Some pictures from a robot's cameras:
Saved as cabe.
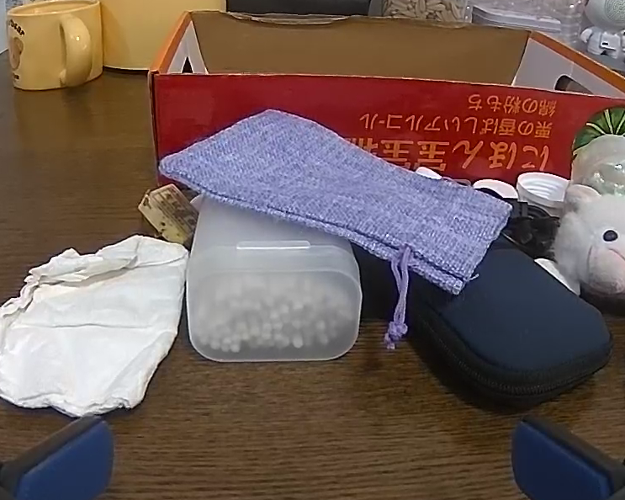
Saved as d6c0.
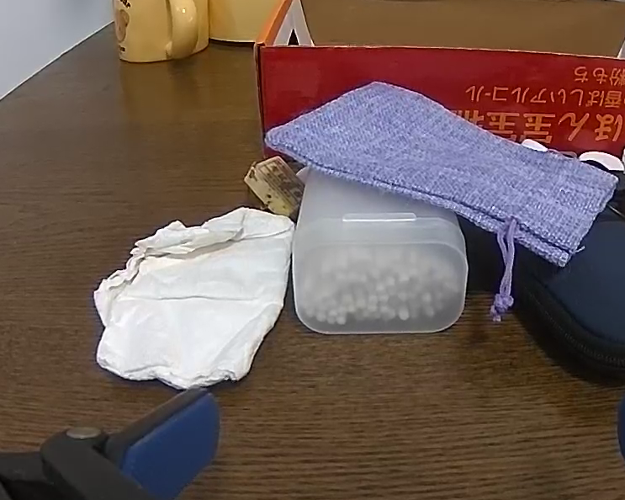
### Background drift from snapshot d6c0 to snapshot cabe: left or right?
Left.

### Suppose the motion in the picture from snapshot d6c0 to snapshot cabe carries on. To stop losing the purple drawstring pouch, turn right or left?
Left.

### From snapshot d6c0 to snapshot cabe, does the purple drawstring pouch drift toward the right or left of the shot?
Left.

